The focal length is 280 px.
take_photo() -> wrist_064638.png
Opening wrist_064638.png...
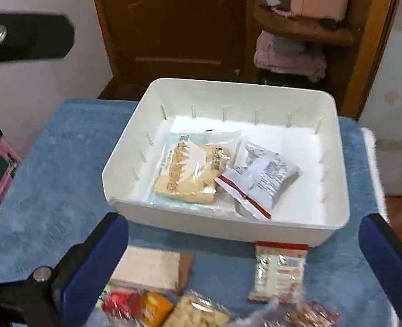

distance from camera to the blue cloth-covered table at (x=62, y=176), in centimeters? 46.9 centimetres
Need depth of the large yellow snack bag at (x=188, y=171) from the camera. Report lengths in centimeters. 41.3 centimetres
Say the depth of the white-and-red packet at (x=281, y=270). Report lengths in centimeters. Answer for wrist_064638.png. 32.2 centimetres
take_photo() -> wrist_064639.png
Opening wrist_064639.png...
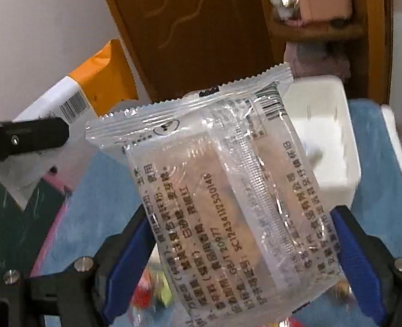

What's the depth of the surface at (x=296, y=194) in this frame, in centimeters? 10.1 centimetres
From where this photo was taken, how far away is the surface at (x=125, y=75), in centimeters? 19.1 centimetres
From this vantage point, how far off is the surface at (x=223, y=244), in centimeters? 9.8 centimetres
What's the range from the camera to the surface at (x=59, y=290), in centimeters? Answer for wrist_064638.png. 6.9 centimetres
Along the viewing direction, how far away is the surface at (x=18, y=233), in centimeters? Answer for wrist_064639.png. 66.5 centimetres
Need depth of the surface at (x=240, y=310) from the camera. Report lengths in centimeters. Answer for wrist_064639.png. 9.5 centimetres
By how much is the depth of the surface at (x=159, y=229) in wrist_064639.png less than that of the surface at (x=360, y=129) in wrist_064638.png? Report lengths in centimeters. 36.2 centimetres
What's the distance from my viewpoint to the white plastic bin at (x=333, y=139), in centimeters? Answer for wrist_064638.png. 37.6 centimetres
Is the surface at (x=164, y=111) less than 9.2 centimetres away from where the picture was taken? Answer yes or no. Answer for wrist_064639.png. no
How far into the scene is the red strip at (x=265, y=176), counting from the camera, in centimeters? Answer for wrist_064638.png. 36.9 centimetres
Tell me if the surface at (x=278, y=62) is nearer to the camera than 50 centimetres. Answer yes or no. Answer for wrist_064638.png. no
